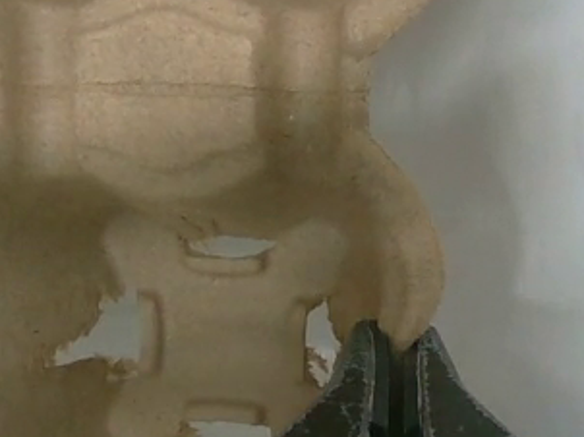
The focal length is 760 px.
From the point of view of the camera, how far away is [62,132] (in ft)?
0.458

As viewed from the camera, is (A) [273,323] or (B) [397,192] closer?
(B) [397,192]

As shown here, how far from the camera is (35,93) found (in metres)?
0.140

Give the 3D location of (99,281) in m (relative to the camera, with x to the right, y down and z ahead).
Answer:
(-0.041, 0.014, 0.171)

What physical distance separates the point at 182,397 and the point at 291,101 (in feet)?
0.252

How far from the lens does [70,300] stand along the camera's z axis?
16.7 cm

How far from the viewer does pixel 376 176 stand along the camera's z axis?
133mm

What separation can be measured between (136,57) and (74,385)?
0.073 m

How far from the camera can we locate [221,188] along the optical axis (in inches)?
5.45

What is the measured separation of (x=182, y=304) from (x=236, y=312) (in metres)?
0.012

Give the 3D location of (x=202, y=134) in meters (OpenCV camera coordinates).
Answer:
(-0.015, -0.015, 0.136)

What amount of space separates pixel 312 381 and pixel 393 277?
0.150ft

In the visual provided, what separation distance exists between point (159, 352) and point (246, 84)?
0.230 feet

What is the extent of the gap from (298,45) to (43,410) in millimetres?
90

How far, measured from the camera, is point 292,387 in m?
0.170

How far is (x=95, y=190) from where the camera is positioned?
0.147 metres

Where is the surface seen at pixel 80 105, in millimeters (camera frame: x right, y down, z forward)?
(-36, -20, 139)

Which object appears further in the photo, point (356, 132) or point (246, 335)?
point (246, 335)

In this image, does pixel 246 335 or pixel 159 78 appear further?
pixel 246 335

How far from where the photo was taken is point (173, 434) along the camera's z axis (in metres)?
0.175

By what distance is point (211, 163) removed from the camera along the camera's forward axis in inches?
5.38
